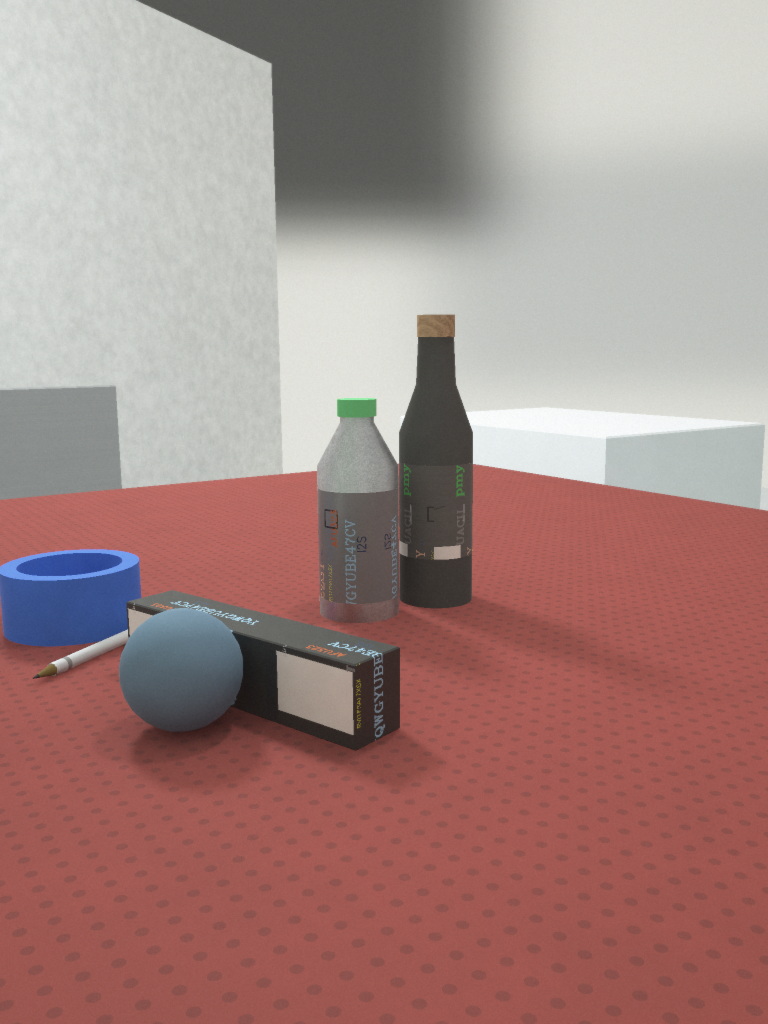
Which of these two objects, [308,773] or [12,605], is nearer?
[308,773]

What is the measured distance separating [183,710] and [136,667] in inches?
1.30

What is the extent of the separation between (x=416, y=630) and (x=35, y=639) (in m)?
0.27

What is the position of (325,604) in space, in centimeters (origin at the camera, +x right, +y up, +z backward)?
(-4.5, -7.2, -71.4)

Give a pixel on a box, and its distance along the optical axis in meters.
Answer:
[301,671], 0.497 meters

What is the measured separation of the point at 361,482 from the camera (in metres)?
0.68

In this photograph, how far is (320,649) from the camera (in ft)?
1.62

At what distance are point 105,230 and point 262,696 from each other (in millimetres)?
4374

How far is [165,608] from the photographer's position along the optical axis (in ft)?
1.89

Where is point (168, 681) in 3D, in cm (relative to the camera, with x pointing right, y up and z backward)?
(-11.1, -8.7, -47.3)

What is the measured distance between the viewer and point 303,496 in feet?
4.26

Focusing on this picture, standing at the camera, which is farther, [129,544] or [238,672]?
[129,544]

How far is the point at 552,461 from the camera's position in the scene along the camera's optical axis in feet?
6.51

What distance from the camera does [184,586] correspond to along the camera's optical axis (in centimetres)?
81.4

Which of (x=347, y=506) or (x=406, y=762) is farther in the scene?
(x=347, y=506)

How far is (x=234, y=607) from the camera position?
576mm

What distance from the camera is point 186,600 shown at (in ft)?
1.95

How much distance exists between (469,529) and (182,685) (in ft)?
1.08
